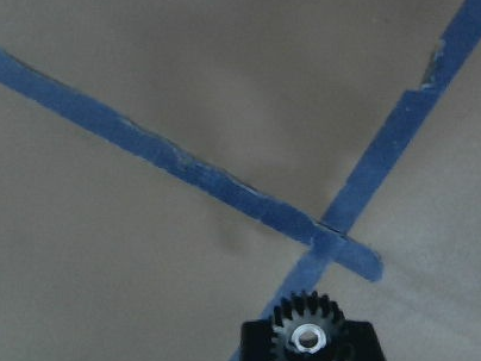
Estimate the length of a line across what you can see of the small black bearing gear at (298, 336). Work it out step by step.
Physical size ≈ 1.8 cm
Opposite edges: (273, 336), (342, 336)
Apparent size = 342 − 273 = 69 px
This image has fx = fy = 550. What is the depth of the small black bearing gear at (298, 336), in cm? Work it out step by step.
Distance from the camera = focal length × physical size ÷ apparent size = 550 × 1.8 ÷ 69 = 14.3 cm
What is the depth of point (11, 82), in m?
0.168
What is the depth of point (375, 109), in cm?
16.4
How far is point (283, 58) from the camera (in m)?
0.161
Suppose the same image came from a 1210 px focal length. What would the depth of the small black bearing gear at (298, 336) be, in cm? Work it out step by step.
Distance from the camera = focal length × physical size ÷ apparent size = 1210 × 1.8 ÷ 69 = 31.6 cm
